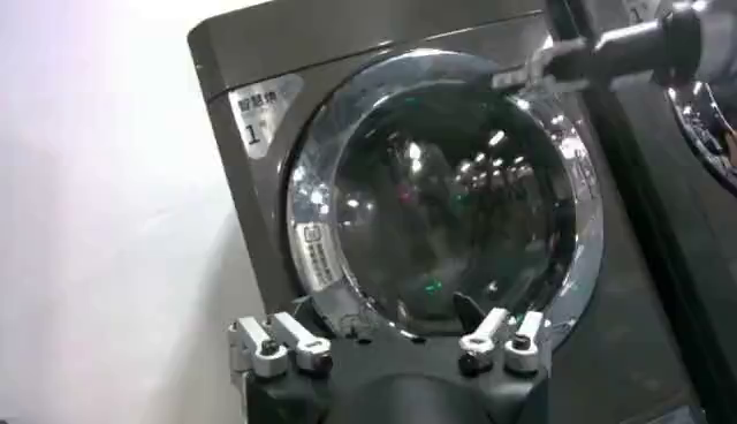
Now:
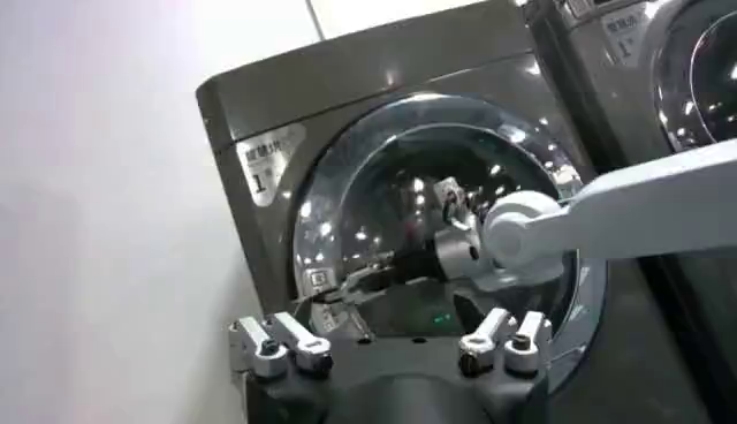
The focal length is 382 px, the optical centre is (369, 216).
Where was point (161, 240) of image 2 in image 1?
[150, 201]
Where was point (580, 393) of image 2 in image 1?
[569, 360]
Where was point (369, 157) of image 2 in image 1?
[368, 112]
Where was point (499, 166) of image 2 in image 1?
[502, 132]
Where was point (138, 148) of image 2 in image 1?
[126, 104]
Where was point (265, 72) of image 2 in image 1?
[261, 17]
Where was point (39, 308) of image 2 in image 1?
[22, 265]
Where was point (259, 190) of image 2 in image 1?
[252, 142]
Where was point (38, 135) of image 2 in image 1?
[18, 85]
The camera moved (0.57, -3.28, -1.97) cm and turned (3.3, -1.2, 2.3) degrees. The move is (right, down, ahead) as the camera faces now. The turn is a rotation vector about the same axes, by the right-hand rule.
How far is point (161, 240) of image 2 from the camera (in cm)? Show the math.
In image 1: (150, 201)
Lens distortion: small
Without the rotation = (150, 201) rotated by (-3.3, 1.2, -2.3) degrees = (161, 232)
Shift in y = 232 − 240 = -8 px, too small to triangulate
Depth by eye ≈ 142.2 cm
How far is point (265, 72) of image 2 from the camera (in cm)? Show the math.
In image 1: (261, 17)
Lens distortion: small
Without the rotation = (261, 17) rotated by (-3.3, 1.2, -2.3) degrees = (265, 49)
Shift in y = 49 − 72 = -23 px
Pixels from centre = 49 − 216 = -167 px
Depth = (focal length × move down − pixels from centre × move ahead) / shift = (382 × (-3.28) − (-167) × (-1.97)) / (-23) = (-1252.96 − 328.99) / (-23) = -1581.95 / (-23) = 68.8 cm
